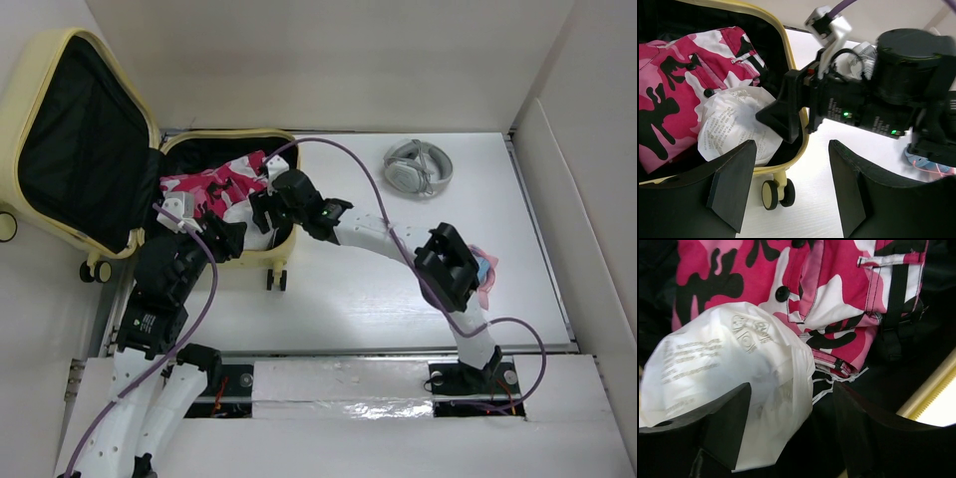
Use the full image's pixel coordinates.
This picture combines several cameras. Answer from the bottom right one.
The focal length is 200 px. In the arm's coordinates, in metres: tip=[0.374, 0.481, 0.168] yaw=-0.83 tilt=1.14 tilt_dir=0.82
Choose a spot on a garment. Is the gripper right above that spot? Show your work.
Garment: pixel (837, 294)
Where the gripper would land: (791, 385)
Offset right in the image ≈ 0.041 m
Offset up in the image ≈ 0.104 m
Image right, in the arm's axes = (cos(yaw), sin(yaw)) = (cos(-0.83), sin(-0.83)) = (0.675, -0.738)
Image up, in the arm's axes = (-sin(yaw), cos(yaw)) = (0.738, 0.675)
Move = offset right × image right + offset up × image up = 0.041 × (0.675, -0.738) + 0.104 × (0.738, 0.675) = (0.104, 0.040) m
Target = tip + move = (0.374, 0.481) + (0.104, 0.040) = (0.478, 0.521) m
Length of the move = √(0.104² + 0.040²) = 0.111 m
Lined up (within 0.02 m)? 0.111 ≥ 0.02, so no
